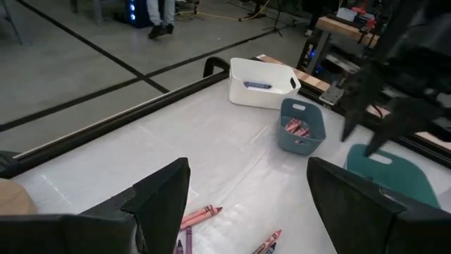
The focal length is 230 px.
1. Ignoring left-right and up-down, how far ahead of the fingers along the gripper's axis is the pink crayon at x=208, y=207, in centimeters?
The forward offset of the pink crayon at x=208, y=207 from the gripper's fingertips along the approach axis is 22.7 centimeters.
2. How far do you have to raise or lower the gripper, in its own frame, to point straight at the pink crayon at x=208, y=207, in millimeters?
The TCP, moving up or down in the gripper frame to center on the pink crayon at x=208, y=207, needs to go 207 millimeters down.
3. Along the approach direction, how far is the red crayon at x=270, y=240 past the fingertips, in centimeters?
Counting only the direction the gripper points, the red crayon at x=270, y=240 is ahead of the jaw tips by 18.9 centimeters.
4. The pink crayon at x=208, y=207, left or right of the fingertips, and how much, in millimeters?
The sideways correction needed to align the end effector with the pink crayon at x=208, y=207 is 43 millimeters to the left.
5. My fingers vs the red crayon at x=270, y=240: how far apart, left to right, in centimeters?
Relative to the jaws, the side-to-side position of the red crayon at x=270, y=240 is 5.8 centimeters to the right.
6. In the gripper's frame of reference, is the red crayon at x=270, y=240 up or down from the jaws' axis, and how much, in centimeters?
The up/down offset of the red crayon at x=270, y=240 from the tool axis, in the gripper frame, is 24.1 centimeters down.
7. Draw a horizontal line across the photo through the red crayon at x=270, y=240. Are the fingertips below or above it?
In the photo, the fingertips are above the red crayon at x=270, y=240.
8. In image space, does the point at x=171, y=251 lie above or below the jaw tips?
In the photo, the point at x=171, y=251 is below the jaw tips.
